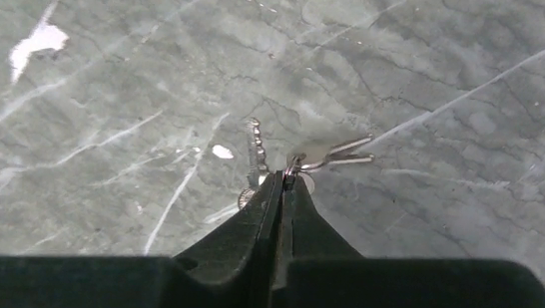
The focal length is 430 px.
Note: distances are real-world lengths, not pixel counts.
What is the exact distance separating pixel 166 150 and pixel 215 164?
2.1 centimetres

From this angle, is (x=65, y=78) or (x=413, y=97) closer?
(x=413, y=97)

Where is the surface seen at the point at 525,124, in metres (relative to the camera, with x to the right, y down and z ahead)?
(0.091, -0.011, 0.149)

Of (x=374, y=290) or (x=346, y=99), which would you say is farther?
(x=346, y=99)

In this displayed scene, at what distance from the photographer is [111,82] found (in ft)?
0.56

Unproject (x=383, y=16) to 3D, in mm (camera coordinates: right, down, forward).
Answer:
(38, -47, 145)

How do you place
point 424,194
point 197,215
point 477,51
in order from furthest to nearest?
point 197,215 → point 424,194 → point 477,51

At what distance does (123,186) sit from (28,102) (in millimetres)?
51

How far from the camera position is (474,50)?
0.469 ft

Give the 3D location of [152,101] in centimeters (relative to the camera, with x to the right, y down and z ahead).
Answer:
(-4.7, -2.1, 17.2)

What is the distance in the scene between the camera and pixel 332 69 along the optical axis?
155 mm

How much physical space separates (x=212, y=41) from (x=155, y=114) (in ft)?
0.12

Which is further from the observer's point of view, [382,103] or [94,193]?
[94,193]

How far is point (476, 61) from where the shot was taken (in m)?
0.14

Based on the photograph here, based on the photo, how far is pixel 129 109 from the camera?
175mm

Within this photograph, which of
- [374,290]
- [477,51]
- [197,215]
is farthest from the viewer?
[197,215]

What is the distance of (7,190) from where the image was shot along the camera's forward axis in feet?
0.66

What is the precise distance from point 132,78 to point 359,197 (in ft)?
0.33

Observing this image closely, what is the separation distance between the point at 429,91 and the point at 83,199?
5.94 inches

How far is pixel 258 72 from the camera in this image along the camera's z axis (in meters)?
0.16

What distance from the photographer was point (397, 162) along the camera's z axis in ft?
0.53

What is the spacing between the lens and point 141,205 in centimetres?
19.0

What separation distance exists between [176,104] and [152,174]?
3.3 centimetres
